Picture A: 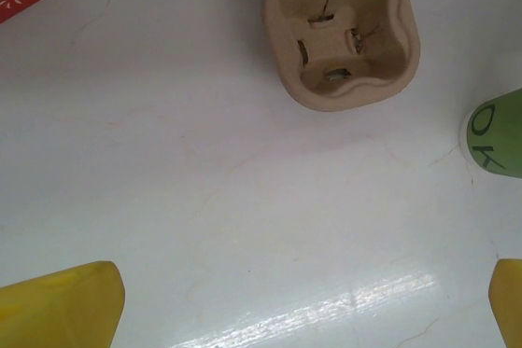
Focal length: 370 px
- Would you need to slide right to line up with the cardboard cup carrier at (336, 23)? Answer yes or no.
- Yes.
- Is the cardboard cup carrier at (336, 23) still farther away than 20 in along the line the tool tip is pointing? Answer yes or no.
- No.
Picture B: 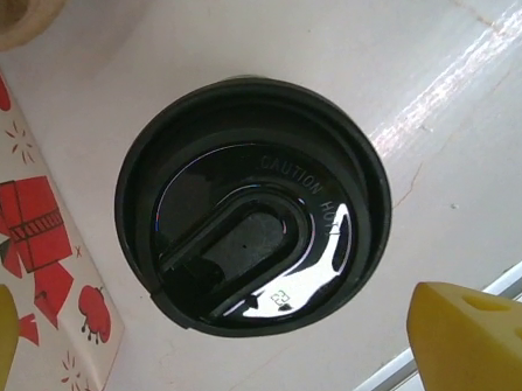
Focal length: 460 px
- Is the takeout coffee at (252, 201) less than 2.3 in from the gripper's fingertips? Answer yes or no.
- Yes.
